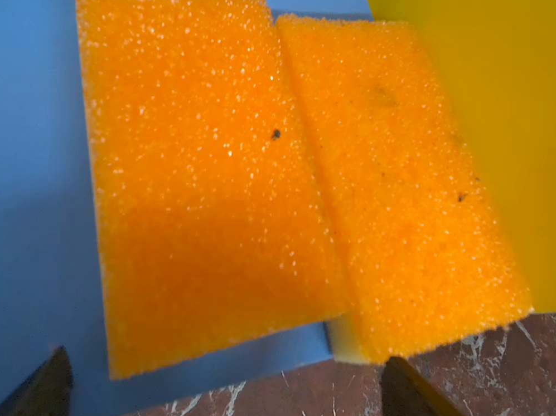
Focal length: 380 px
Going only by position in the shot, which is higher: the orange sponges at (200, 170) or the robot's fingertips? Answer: the orange sponges at (200, 170)
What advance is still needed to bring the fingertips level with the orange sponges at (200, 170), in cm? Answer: 3.9
